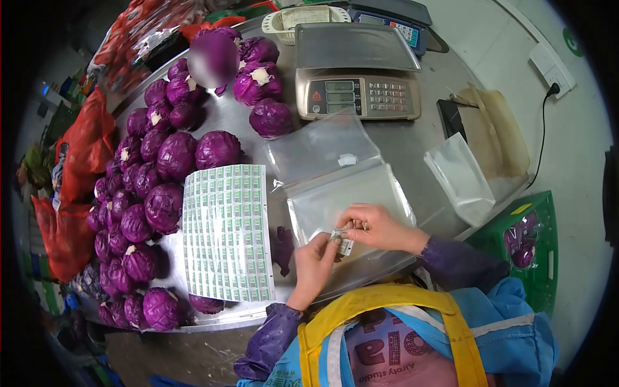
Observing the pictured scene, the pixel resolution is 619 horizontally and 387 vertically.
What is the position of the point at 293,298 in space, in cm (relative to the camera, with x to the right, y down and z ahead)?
(-3.7, 16.9, 30.3)

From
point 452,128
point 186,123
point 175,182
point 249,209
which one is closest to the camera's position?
point 249,209

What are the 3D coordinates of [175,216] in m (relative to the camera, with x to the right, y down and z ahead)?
(-0.335, 0.046, 0.389)

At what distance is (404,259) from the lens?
1.405 ft

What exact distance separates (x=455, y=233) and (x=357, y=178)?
29.7 centimetres

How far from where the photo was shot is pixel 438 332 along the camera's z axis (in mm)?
151

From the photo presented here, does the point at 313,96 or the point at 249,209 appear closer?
the point at 249,209

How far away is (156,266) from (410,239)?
643 millimetres

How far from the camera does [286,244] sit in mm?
445

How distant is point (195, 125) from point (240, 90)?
0.232 meters

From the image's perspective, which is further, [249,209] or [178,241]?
[178,241]

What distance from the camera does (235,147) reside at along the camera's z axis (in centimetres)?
44.6

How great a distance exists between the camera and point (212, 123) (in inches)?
20.93

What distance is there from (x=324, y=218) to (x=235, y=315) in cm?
34.4

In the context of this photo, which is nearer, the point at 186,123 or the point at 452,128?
the point at 186,123

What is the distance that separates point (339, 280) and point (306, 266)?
0.164 metres

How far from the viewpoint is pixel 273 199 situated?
0.482 m

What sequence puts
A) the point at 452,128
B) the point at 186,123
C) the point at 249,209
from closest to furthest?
the point at 249,209 < the point at 186,123 < the point at 452,128

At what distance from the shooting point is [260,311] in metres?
0.419

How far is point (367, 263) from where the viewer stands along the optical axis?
1.430 feet

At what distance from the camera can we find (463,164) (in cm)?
45.3

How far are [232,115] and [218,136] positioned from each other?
6.74 inches

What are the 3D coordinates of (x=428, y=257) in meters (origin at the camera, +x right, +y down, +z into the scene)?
(0.179, 0.095, 0.269)
